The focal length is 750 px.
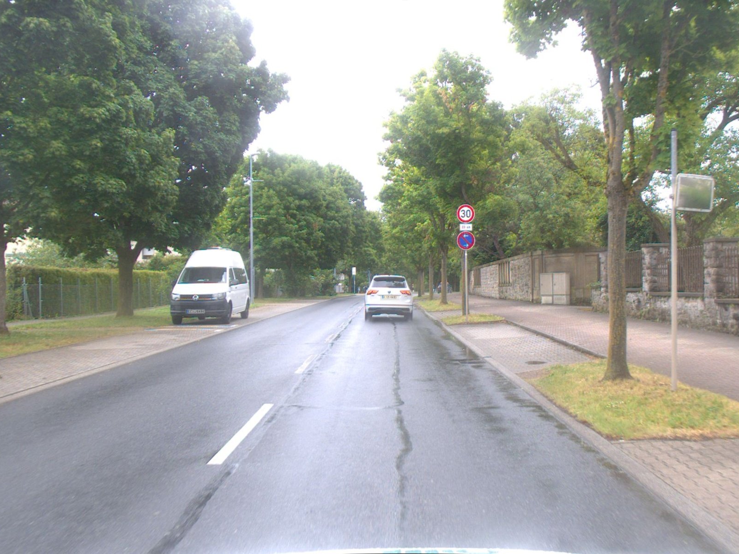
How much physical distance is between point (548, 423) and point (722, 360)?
5138mm

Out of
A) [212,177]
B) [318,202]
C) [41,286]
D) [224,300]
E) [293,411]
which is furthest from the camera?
[318,202]

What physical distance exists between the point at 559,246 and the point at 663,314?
1538cm

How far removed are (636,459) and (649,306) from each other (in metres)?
15.8

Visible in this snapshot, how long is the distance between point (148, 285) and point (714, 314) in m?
33.0

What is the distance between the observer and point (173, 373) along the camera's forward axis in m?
12.0

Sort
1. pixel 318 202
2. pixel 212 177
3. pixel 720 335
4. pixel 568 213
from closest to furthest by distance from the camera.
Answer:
pixel 720 335 → pixel 212 177 → pixel 568 213 → pixel 318 202

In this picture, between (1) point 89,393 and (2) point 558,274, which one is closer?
(1) point 89,393

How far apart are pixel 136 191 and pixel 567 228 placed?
21.1 metres

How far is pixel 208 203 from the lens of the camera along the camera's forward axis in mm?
27335

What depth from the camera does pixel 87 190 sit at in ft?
57.1

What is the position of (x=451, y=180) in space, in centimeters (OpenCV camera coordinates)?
(290, -327, 2640)

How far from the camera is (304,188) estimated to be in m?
53.0

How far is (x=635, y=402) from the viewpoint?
8.08m

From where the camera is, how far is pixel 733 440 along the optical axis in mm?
6626

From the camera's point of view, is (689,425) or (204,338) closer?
(689,425)

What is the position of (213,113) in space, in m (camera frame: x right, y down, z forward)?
(-5.33, -5.33, 25.81)

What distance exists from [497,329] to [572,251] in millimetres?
15469

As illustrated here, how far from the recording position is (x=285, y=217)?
50.7 meters

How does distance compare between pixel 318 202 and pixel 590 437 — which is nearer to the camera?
pixel 590 437

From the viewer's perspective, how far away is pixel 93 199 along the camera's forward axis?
1745cm

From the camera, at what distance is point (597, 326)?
1860 centimetres

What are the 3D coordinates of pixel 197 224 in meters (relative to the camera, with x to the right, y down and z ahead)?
(-6.37, -1.85, 28.01)
